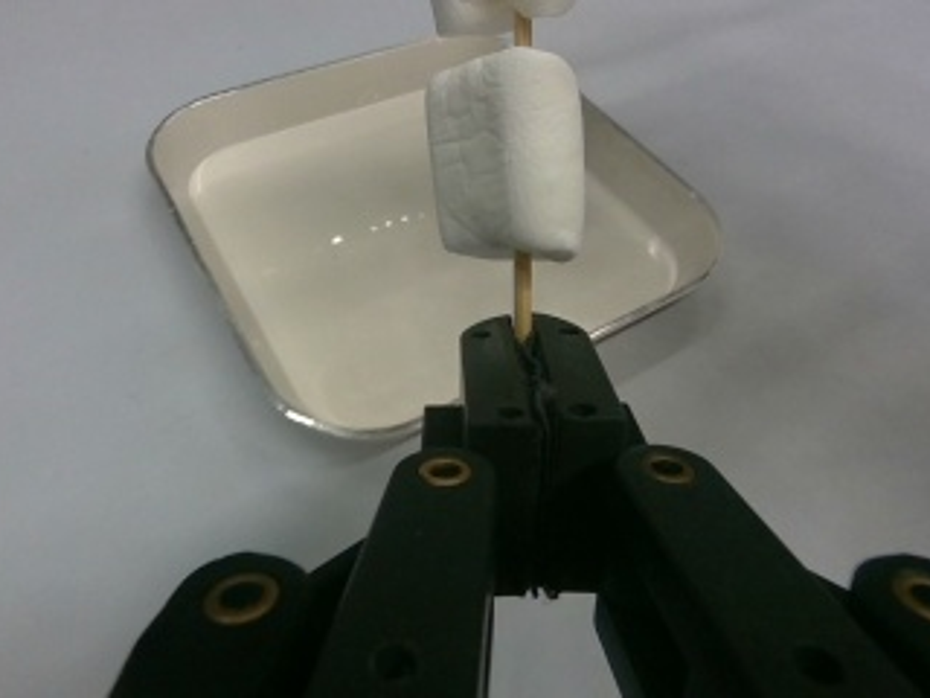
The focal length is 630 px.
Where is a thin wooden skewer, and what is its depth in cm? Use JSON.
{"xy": [521, 321], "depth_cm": 10.3}
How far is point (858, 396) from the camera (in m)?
0.191
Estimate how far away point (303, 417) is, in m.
0.154
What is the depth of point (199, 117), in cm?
22.1
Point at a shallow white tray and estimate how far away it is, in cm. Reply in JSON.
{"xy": [289, 161], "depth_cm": 23.1}
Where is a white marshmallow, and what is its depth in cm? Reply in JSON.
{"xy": [504, 120], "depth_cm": 10.4}
